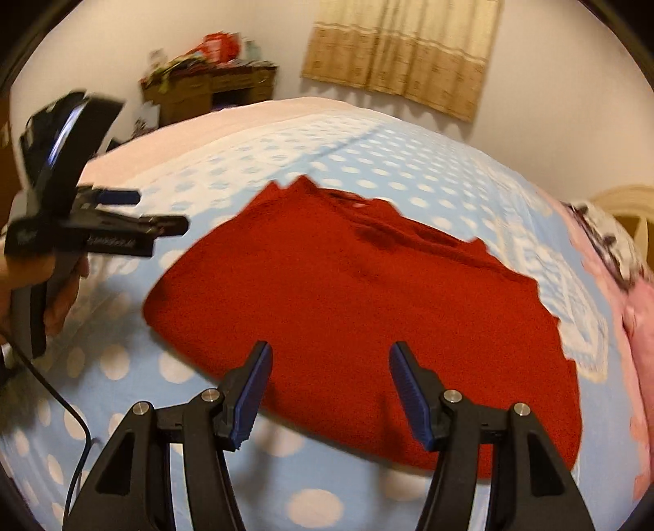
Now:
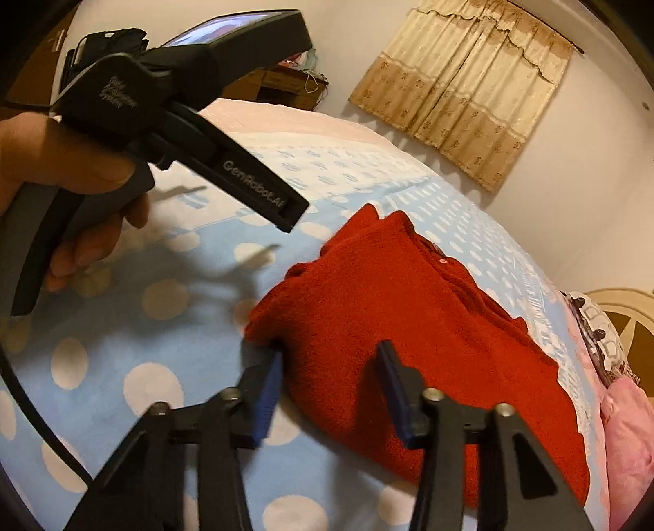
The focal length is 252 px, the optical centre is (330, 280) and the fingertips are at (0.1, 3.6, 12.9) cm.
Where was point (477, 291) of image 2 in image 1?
[405, 224]
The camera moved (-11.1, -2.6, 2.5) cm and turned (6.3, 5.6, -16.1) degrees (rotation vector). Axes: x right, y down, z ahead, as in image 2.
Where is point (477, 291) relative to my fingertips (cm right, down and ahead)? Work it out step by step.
Match in image 1: (405, 224)
Lens distortion: too large to triangulate
Depth by eye ≈ 27.5 cm
Right of the camera ≈ 18.3 cm
Down from the camera ≈ 1.3 cm
From the fingertips = (right, down, depth) - fingertips = (18.3, 1.3, 27.5) - (0.1, 3.6, 12.9) = (18.2, -2.3, 14.6) cm
Between the fingers? no
